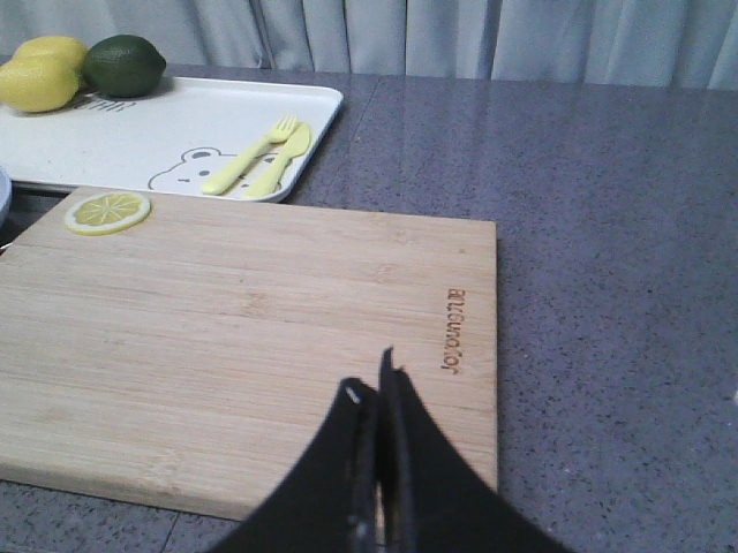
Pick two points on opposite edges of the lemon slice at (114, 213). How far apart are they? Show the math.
Real size: about 6.0 cm
Edge pixels: (66, 213), (148, 213)
Apparent size = 148 - 66 = 82 px
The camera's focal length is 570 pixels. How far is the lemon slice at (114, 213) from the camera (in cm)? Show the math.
Distance = focal length * real size / apparent size = 570 * 6.0 / 82 = 41.7 cm
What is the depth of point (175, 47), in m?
0.766
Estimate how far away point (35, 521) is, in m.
0.249
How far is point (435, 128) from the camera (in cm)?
59.2
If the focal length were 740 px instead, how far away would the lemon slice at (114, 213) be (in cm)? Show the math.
Distance = focal length * real size / apparent size = 740 * 6.0 / 82 = 54.1 cm
